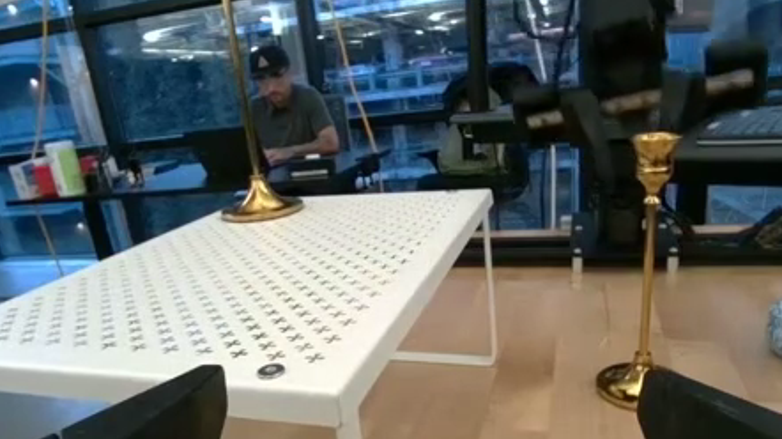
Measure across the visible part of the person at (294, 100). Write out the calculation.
True size: about 35.1 cm
Endpoints: (251, 113), (319, 93)
Apparent size = sqrt((319 - 251)^2 + (113 - 93)^2) = 71 px
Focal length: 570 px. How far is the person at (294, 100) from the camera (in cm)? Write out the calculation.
Distance = focal length * true size / apparent size = 570 * 35.1 / 71 = 281.8 cm
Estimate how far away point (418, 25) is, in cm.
304.8
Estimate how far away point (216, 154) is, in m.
2.39
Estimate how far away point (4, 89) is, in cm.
354.7
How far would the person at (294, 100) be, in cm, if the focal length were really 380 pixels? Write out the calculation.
Distance = focal length * true size / apparent size = 380 * 35.1 / 71 = 187.9 cm
